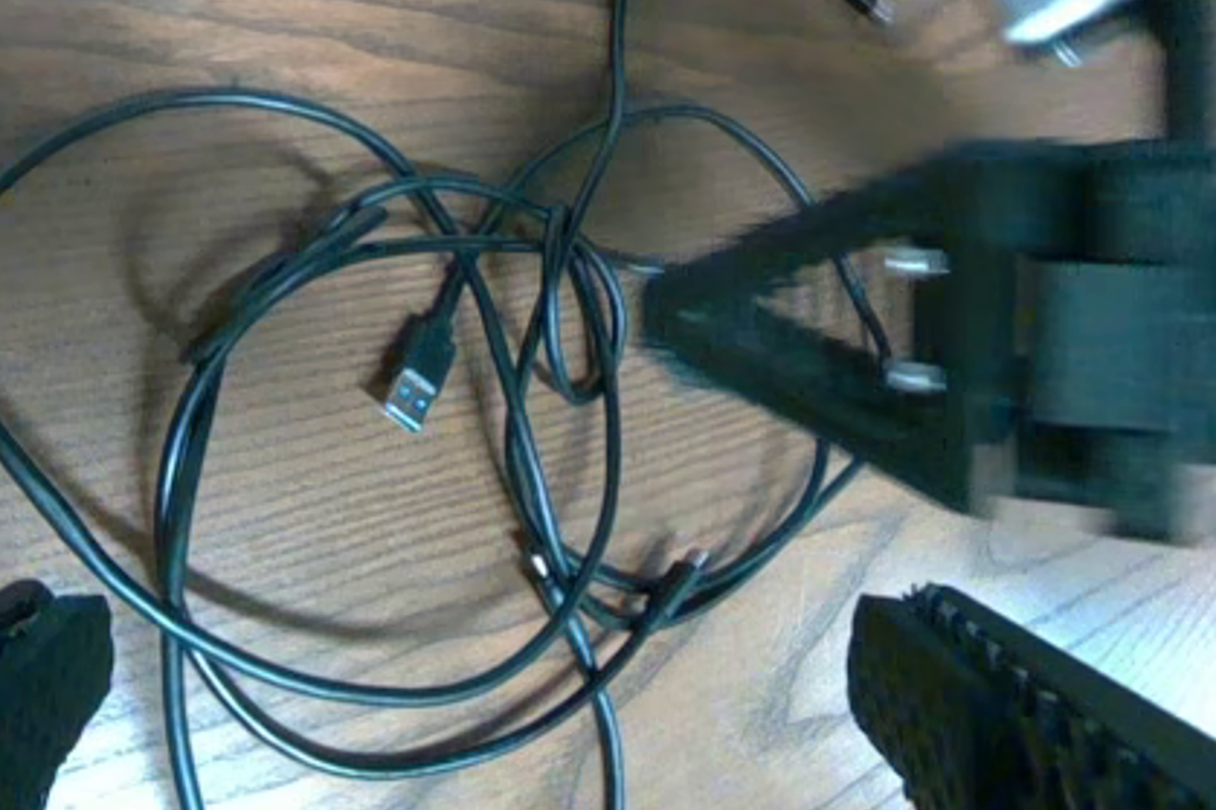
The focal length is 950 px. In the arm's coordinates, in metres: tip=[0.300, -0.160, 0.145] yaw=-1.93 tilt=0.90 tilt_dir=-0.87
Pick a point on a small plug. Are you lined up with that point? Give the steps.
Small plug: pixel (425, 370)
Where the gripper would land if lowered vertically: (145, 615)
Offset right in the picture ≈ 0.069 m
Offset up in the picture ≈ 0.067 m
Picture right, in the arm's axes = (cos(yaw), sin(yaw)) = (cos(-1.93), sin(-1.93)) = (-0.352, -0.936)
Picture up, in the arm's axes = (-sin(yaw), cos(yaw)) = (0.936, -0.352)
Move = offset right × picture right + offset up × picture up = 0.069 × (-0.352, -0.936) + 0.067 × (0.936, -0.352) = (0.038, -0.088) m
Target = tip + move = (0.300, -0.160) + (0.038, -0.088) = (0.338, -0.248) m
Length of the move = √(0.038² + (-0.088)²) = 0.096 m
Lined up (within 0.02 m)? 0.096 ≥ 0.02, so no
